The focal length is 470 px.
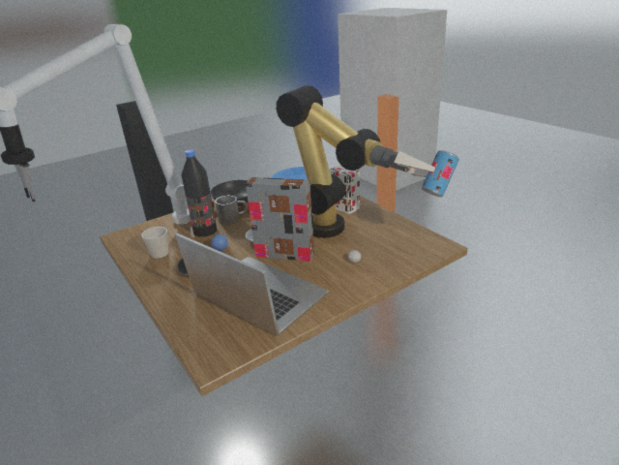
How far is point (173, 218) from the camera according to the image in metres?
1.792

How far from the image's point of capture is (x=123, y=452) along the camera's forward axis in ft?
6.525

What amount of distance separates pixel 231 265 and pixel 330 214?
55.0 centimetres

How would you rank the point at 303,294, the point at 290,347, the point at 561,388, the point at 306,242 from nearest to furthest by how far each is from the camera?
1. the point at 290,347
2. the point at 303,294
3. the point at 306,242
4. the point at 561,388

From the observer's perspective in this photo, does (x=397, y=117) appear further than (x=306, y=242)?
Yes

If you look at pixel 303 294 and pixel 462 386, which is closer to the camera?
pixel 303 294

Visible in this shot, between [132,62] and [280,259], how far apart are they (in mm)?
776

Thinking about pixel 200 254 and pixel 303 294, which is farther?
pixel 303 294

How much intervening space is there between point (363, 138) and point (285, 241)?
0.413 m

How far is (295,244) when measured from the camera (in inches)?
58.95

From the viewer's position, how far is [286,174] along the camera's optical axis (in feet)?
7.030

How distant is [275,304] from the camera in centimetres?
131.2

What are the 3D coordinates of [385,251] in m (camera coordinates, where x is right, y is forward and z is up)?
(0.251, 1.544, -0.062)

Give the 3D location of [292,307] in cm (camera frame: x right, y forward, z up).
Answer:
(-4.7, 129.6, -20.8)

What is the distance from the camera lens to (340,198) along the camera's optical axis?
1.640 m

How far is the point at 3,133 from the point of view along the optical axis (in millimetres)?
1258

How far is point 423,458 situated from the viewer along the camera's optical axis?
1.884 metres

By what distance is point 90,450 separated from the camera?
2.007 m

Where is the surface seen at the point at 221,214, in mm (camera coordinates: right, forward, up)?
(-328, 1754, 67)

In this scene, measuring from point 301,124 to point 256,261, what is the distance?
46.3cm

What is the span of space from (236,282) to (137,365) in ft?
5.007

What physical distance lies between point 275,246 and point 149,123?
0.599 metres

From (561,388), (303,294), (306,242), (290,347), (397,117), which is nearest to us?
(290,347)
